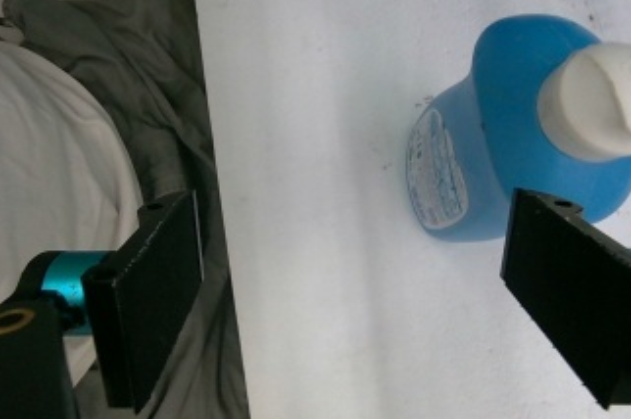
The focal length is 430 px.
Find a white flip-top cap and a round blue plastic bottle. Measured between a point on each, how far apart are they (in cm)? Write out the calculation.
White flip-top cap: at (612, 112), depth ≈ 10.5 cm
Round blue plastic bottle: at (483, 153), depth ≈ 15.1 cm
Difference in the image plane ≈ 1.5 cm
Depth difference = 15.1 - 10.5 = 4.6 cm
Straight-line distance = √(difference in the image plane² + depth difference²) = √(1.5² + 4.6²) = 4.8 cm
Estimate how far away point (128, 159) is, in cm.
33.9
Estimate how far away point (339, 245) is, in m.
0.301
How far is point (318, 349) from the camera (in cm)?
29.3
